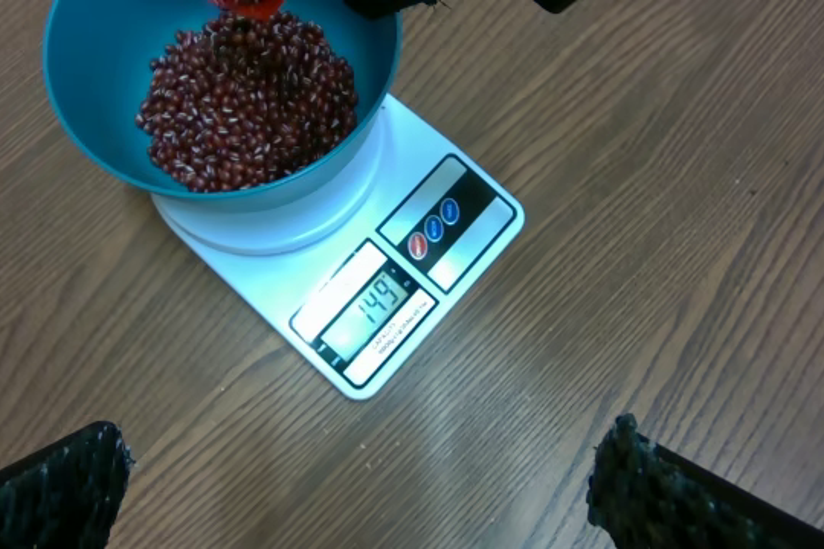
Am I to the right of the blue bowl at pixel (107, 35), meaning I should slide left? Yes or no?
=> yes
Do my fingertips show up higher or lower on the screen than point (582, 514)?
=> higher
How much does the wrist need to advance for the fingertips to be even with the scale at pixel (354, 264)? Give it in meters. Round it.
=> 0.19 m
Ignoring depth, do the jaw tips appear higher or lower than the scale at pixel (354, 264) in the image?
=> lower
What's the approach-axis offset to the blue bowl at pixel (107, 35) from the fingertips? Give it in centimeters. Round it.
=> 22 cm
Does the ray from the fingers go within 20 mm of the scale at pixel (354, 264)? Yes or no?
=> no
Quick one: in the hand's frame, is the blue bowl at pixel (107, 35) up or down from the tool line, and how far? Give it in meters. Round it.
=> up: 0.07 m
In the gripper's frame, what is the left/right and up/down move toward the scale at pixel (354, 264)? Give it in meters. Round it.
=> left: 0.01 m, then down: 0.05 m
